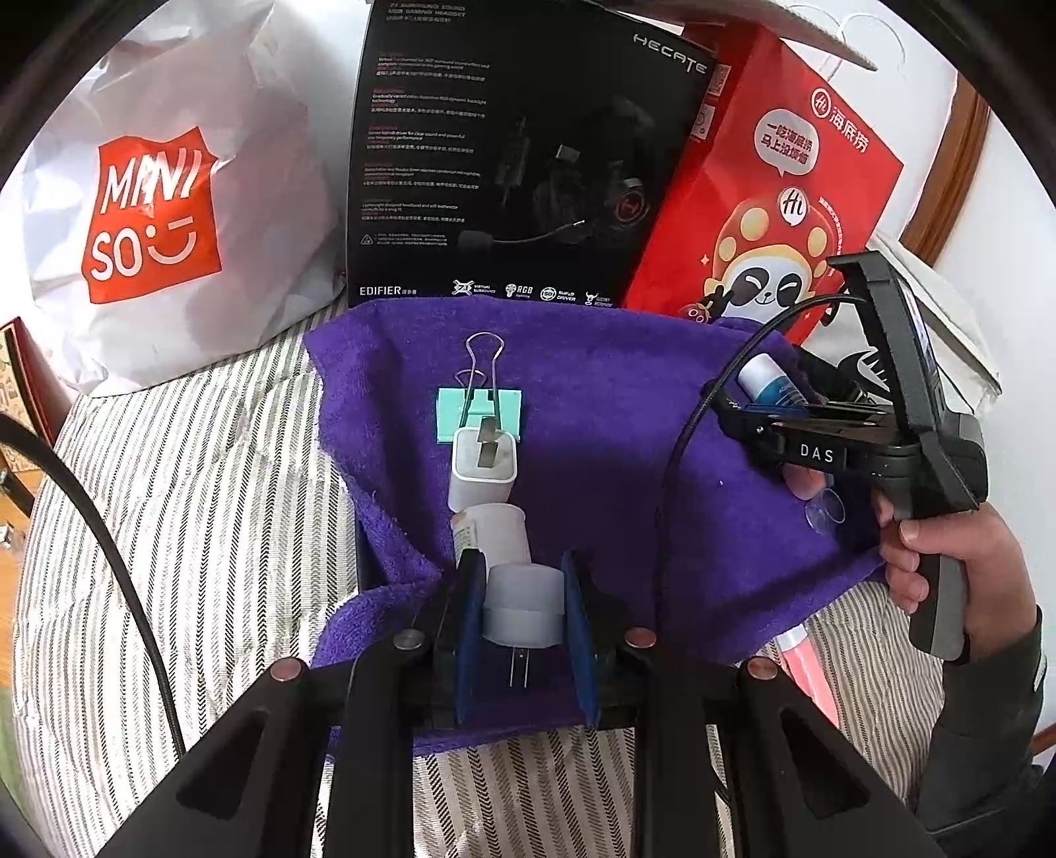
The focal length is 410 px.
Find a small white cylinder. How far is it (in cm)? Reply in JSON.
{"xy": [493, 532], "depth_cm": 14.5}
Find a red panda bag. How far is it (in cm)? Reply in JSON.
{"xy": [779, 198], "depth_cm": 21.4}
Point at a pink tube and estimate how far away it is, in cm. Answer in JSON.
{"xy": [808, 667], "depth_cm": 15.0}
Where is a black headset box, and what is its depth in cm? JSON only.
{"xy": [521, 159], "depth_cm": 19.4}
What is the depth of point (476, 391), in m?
0.193
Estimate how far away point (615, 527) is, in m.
0.189
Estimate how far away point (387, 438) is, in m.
0.167
